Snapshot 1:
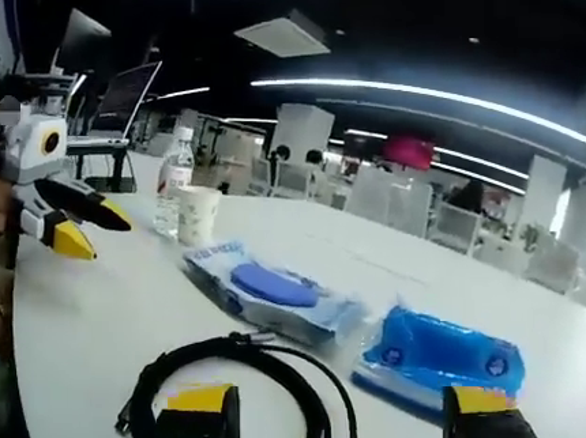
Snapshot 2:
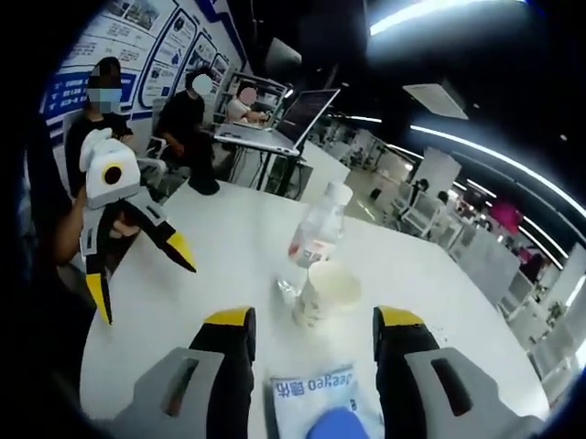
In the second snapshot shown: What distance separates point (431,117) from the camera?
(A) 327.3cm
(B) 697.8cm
A
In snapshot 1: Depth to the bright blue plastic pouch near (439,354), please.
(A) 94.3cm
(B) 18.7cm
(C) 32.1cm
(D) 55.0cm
B
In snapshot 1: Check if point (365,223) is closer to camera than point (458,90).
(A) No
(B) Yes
B
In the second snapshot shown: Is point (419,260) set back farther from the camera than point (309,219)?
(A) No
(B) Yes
B
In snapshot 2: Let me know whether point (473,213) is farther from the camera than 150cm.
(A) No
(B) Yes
B
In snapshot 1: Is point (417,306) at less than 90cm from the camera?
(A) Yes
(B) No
A
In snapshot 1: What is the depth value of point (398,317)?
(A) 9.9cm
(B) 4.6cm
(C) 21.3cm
C
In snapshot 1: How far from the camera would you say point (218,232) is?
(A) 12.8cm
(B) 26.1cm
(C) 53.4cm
C
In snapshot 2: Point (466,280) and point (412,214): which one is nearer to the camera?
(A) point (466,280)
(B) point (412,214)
A
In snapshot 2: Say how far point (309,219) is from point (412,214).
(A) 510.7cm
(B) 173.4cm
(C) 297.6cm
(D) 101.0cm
C
